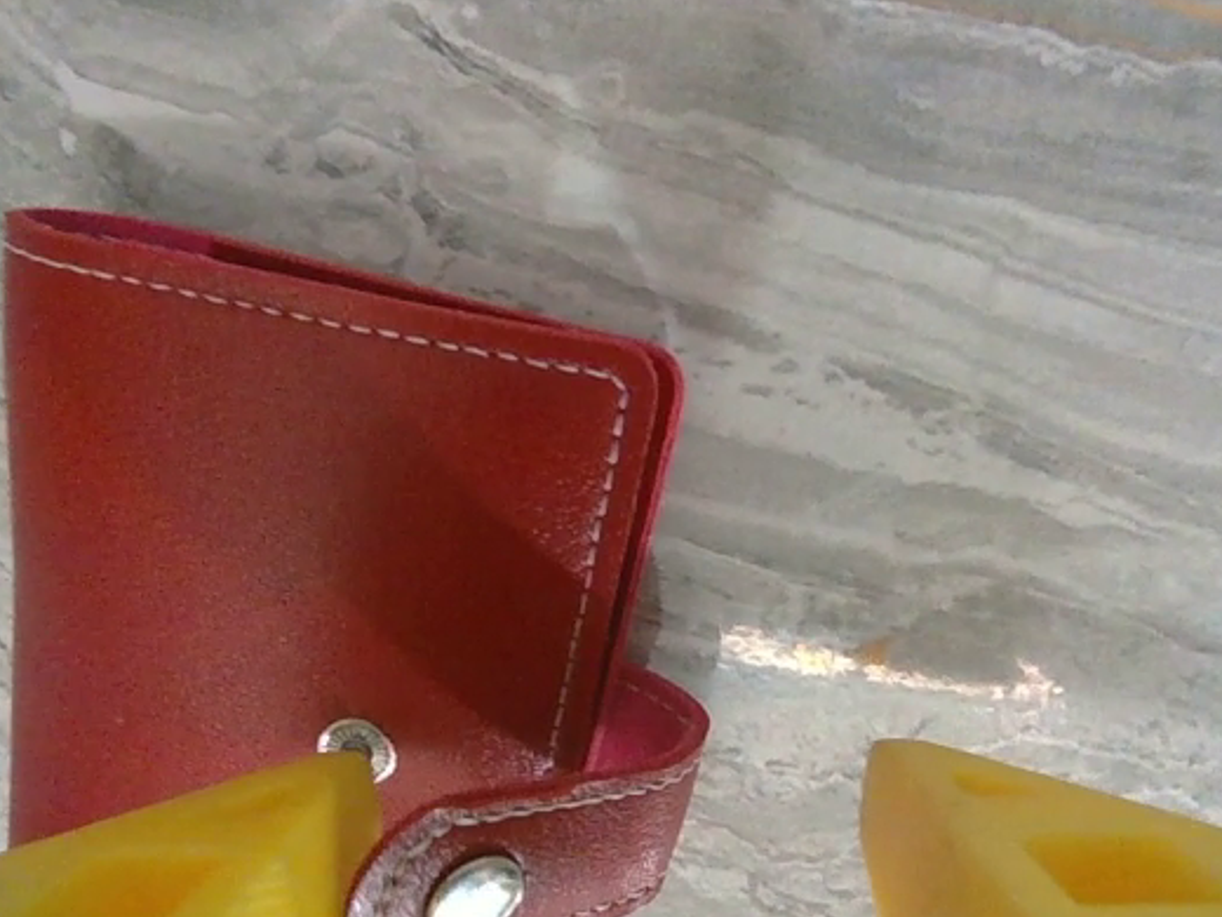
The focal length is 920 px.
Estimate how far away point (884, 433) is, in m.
0.10
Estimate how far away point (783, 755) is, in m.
0.12
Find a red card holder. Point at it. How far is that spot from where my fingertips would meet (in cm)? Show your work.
Where the fingertips would meet: pixel (622, 791), depth ≈ 9.3 cm
Red card holder: pixel (318, 494), depth ≈ 9.5 cm
Forward = object depth - fingertip depth = 9.5 - 9.3 = 0.2 cm
Right of the fingertips ≈ -3.2 cm
Down from the fingertips ≈ -3.0 cm
Distance = √(forward² + right² + down²) = √(0.2² + (-3.2)² + (-3.0)²) = 4.4 cm
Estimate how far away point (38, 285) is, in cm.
9.4
